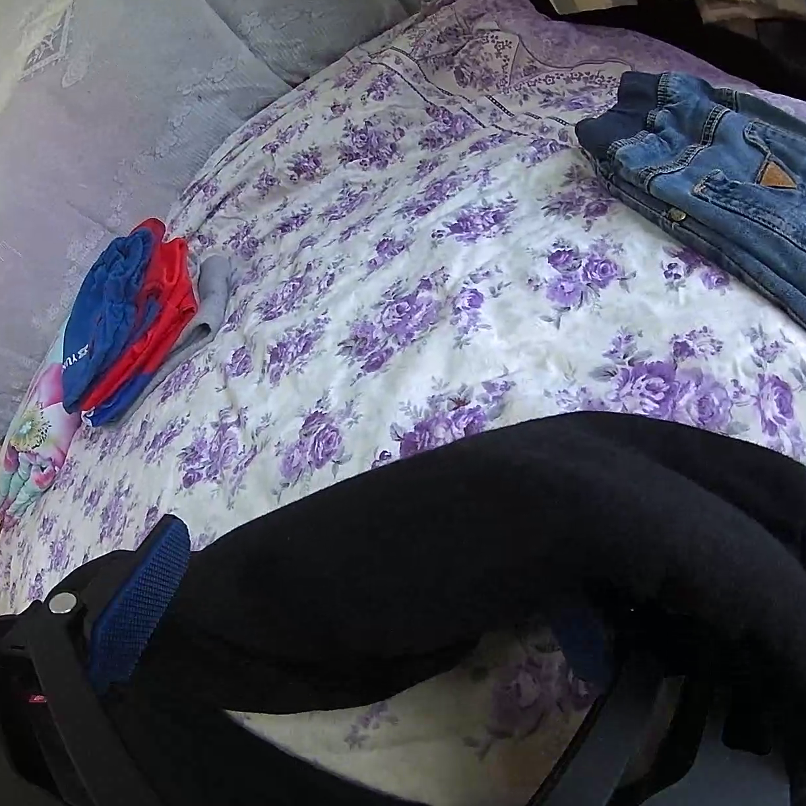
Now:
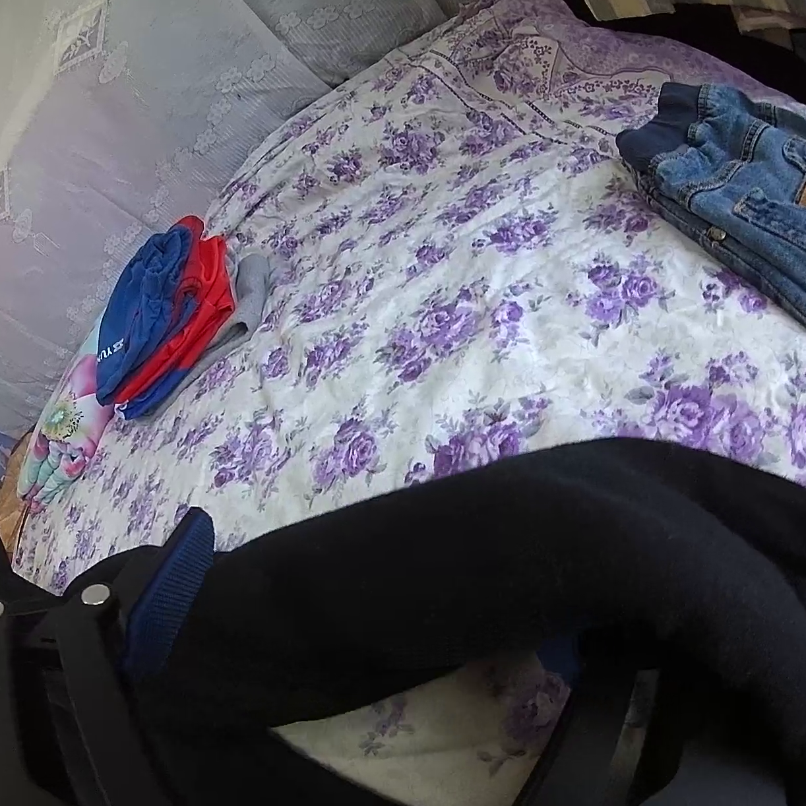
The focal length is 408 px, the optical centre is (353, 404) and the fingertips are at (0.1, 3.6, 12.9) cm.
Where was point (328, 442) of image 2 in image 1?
[294, 436]
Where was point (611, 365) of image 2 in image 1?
[574, 346]
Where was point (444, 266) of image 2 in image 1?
[404, 257]
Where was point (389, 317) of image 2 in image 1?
[350, 310]
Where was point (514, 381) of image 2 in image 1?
[477, 366]
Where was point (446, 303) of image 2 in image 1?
[407, 294]
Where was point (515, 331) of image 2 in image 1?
[476, 317]
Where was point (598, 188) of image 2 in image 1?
[557, 176]
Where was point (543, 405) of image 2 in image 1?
[506, 387]
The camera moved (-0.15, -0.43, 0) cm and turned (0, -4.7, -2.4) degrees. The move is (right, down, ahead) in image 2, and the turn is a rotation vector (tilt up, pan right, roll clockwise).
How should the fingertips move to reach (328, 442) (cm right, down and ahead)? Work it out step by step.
In image 1: (294, 436)
Lens distortion: small
With the camera's turn undone = (294, 436) rotated by (0, 4.7, 2.4) degrees = (327, 434)
Disparity in y = 434 − 442 = -8 px, too small to triangulate
Estimated depth ≈ 23.4 cm
Right of the camera = (x − centre x) × depth ÷ focal length = (328 − 353) × 23.4 ÷ 408 = -1.4 cm
Down from the camera = (y − centre y) × depth ÷ focal length = (442 − 404) × 23.4 ÷ 408 = 2.2 cm
Offset = (right, down, depth) − fingertips = (-1.4, 2.2, 23.4) − (0.1, 3.6, 12.9) = (-1.5, -1.4, 10.5) cm
Between the fingers? no
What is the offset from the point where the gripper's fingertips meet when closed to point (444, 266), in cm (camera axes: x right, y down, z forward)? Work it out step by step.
In image 1: (404, 257)
Lens distortion: small
With the camera's turn undone = (404, 257) rotated by (0, 4.7, 2.4) degrees = (445, 258)
Disparity in y = 258 − 266 = -8 px, too small to triangulate
Estimated depth ≈ 27.3 cm
Right of the camera ≈ 6.5 cm
Down from the camera ≈ -9.8 cm
Offset = (right, down, depth) − fingertips = (6.5, -9.8, 27.3) − (0.1, 3.6, 12.9) = (6.4, -13.4, 14.4) cm
Between the fingers? no
